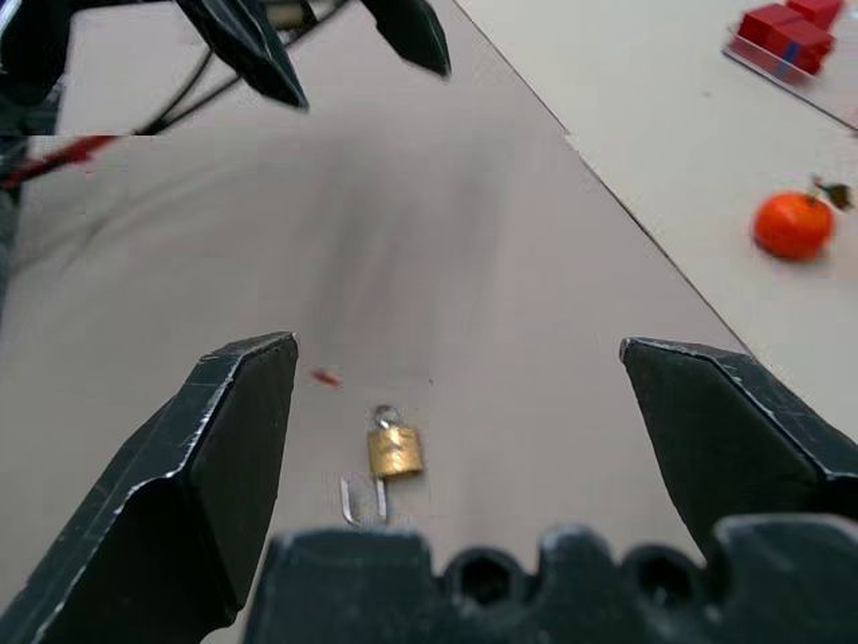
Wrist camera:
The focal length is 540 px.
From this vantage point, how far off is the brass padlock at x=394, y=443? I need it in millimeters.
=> 237 millimetres.
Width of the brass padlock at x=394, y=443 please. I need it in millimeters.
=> 22 millimetres.
